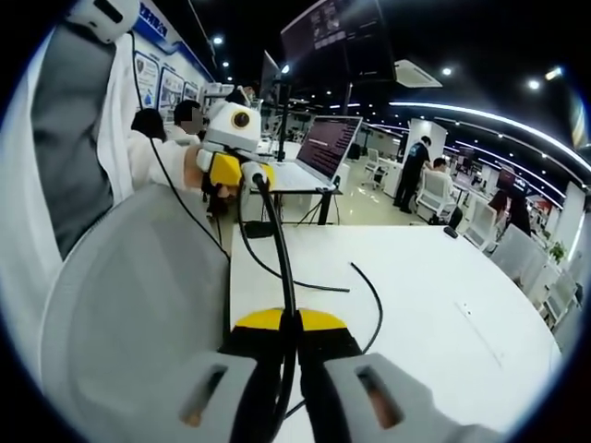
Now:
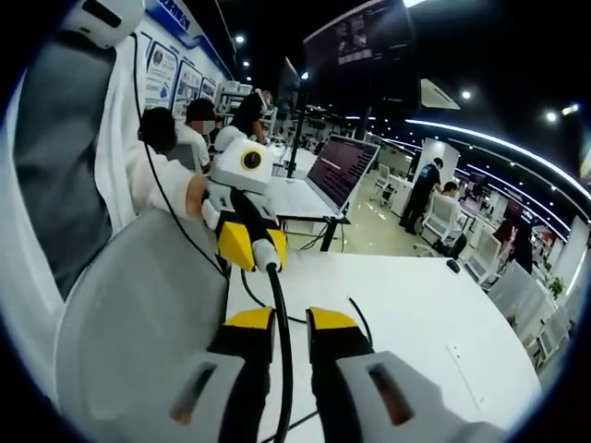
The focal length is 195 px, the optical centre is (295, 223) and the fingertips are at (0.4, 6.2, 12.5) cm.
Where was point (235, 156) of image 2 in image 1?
[226, 117]
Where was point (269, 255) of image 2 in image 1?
[255, 168]
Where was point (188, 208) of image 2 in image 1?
[186, 176]
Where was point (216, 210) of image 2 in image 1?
[209, 152]
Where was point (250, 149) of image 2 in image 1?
[239, 111]
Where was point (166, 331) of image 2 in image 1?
[166, 309]
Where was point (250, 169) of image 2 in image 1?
[240, 127]
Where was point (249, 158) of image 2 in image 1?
[239, 118]
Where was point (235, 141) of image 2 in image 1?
[224, 107]
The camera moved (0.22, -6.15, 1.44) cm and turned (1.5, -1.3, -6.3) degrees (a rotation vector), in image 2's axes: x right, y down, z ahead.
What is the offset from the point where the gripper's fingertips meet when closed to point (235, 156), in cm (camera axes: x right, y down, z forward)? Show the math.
Same point in image 1: (226, 117)
Lens distortion: too large to triangulate
Estimated depth ≈ 22.8 cm
Right of the camera ≈ -7.5 cm
Down from the camera ≈ -8.5 cm
From the fingertips = (right, down, depth) - fingertips = (-7.5, -8.5, 22.8) - (0.4, 6.2, 12.5) = (-7.9, -14.7, 10.3) cm
Between the fingers? no
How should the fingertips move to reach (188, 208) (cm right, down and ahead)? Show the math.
Same point in image 1: (186, 176)
Lens distortion: too large to triangulate
Estimated depth ≈ 27.8 cm
Right of the camera ≈ -17.0 cm
Down from the camera ≈ -2.5 cm
From the fingertips = (right, down, depth) - fingertips = (-17.0, -2.5, 27.8) - (0.4, 6.2, 12.5) = (-17.4, -8.7, 15.3) cm
Between the fingers? no
